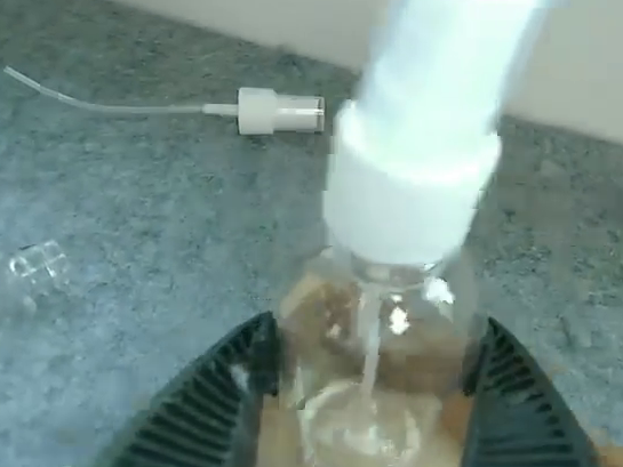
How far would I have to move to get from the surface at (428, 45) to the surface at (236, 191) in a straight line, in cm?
The distance is about 18.3 centimetres.

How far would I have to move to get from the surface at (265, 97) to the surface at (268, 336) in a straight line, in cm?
The distance is about 16.1 centimetres.

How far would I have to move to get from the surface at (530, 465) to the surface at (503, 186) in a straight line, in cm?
The distance is about 17.4 centimetres.

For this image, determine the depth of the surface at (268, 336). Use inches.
Its depth is about 4.2 inches.

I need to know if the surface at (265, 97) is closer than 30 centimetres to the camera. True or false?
True.

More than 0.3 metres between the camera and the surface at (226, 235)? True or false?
False.

